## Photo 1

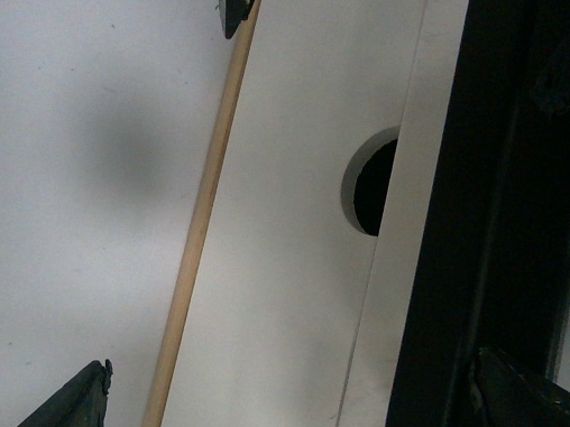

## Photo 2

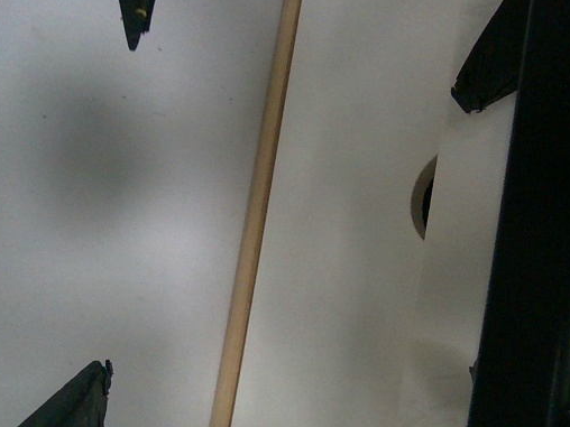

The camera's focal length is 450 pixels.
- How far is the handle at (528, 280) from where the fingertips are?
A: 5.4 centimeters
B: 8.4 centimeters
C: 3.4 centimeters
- A
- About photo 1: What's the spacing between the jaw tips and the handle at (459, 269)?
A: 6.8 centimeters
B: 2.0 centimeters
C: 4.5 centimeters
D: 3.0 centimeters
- C
